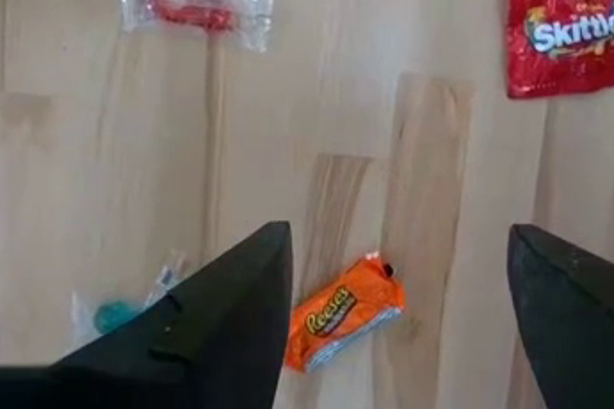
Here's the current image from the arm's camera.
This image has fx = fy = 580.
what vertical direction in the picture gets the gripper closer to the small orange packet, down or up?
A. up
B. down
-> B
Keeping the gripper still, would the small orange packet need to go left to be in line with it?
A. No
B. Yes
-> A
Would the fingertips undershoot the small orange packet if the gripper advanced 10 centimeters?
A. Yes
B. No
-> A
